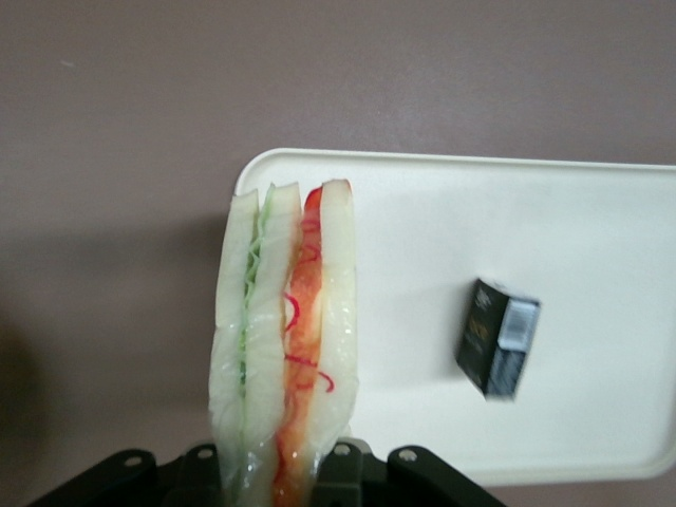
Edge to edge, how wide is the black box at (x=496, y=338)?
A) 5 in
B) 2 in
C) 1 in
B) 2 in
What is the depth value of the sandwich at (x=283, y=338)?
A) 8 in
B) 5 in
B) 5 in
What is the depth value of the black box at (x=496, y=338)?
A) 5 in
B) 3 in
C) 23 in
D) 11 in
D) 11 in
